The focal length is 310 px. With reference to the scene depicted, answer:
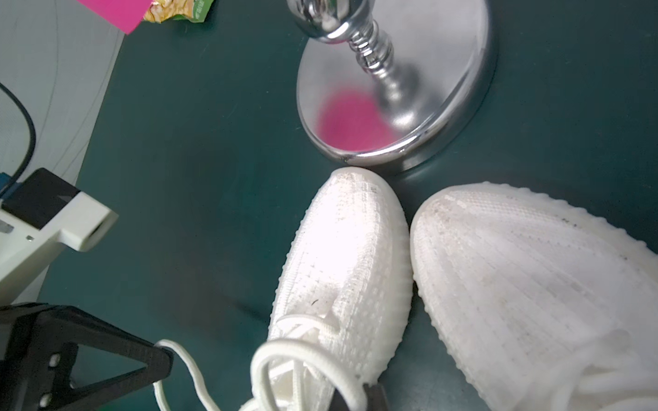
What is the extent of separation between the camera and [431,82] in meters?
0.20

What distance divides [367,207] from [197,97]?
0.29m

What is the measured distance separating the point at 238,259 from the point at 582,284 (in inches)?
9.62

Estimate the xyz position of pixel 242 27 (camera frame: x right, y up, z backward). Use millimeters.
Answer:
(-95, 183, -367)

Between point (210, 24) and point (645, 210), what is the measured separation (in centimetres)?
44.8

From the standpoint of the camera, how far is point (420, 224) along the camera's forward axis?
164 mm

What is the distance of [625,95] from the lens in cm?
15.9

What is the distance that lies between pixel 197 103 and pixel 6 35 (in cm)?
34.7

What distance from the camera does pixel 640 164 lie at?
0.15m

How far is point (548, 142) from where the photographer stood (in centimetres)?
17.3

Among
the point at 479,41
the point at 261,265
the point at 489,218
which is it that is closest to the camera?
the point at 489,218

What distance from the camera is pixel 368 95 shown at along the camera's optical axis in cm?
22.3

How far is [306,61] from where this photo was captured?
0.26 meters

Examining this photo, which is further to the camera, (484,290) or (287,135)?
(287,135)

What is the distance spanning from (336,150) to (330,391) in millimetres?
143

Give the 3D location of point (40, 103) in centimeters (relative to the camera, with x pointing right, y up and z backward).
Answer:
(-44.8, 14.5, -52.7)

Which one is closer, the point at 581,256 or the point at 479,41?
the point at 581,256

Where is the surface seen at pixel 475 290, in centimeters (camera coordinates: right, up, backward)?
(6.7, -3.6, -13.5)

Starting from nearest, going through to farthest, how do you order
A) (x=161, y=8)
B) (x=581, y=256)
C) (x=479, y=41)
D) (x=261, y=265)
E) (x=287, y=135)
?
(x=581, y=256)
(x=479, y=41)
(x=261, y=265)
(x=287, y=135)
(x=161, y=8)

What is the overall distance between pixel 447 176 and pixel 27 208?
0.826 feet

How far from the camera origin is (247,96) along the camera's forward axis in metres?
0.33

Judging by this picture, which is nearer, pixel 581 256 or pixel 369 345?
pixel 581 256

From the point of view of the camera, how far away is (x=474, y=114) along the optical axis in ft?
0.66
